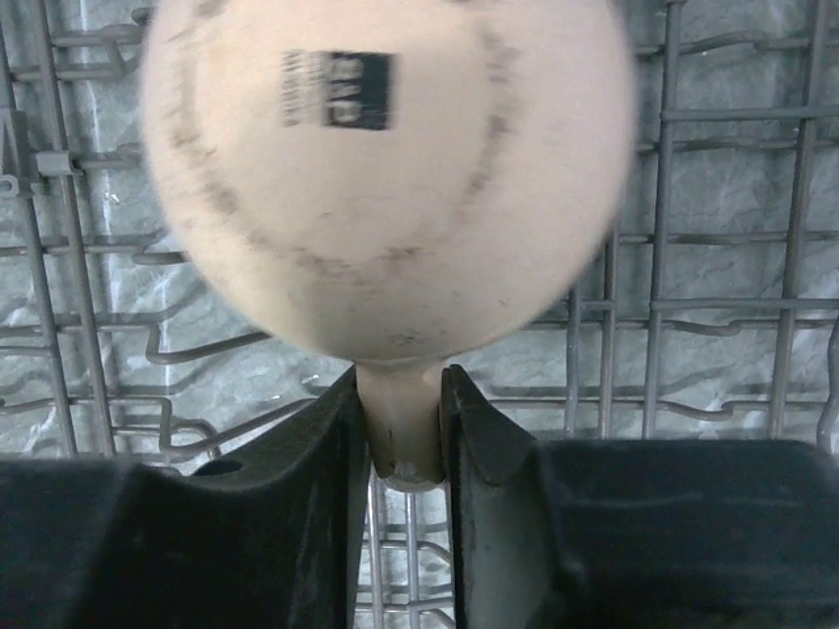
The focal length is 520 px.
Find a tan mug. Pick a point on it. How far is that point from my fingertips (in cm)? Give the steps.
Where the fingertips would meet: pixel (418, 369), depth ≈ 14.9 cm
Tan mug: pixel (388, 176), depth ≈ 8.8 cm
Forward = object depth − fingertip depth = 8.8 − 14.9 = -6.1 cm
Right of the fingertips ≈ -0.4 cm
Down from the fingertips ≈ -4.0 cm
Distance = √(forward² + right² + down²) = √((-6.1)² + (-0.4)² + (-4.0)²) = 7.3 cm
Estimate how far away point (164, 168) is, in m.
0.092
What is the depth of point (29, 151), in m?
0.179
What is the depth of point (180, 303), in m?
0.189
